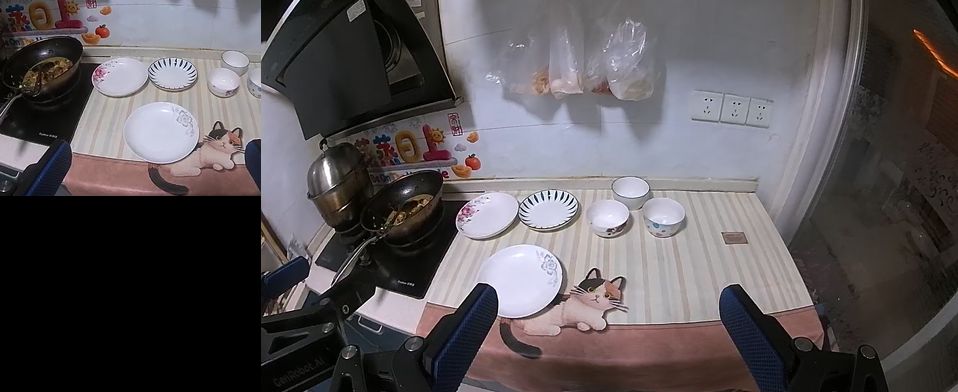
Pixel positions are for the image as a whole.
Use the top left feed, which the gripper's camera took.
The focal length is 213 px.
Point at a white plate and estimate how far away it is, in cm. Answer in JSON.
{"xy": [161, 133], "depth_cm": 60.7}
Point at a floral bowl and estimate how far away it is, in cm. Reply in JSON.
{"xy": [224, 81], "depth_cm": 75.7}
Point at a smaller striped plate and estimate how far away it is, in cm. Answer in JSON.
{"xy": [173, 73], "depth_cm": 80.8}
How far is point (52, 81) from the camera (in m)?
0.553
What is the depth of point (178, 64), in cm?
84.4
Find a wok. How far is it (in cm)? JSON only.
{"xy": [43, 65], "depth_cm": 71.3}
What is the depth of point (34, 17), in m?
0.747
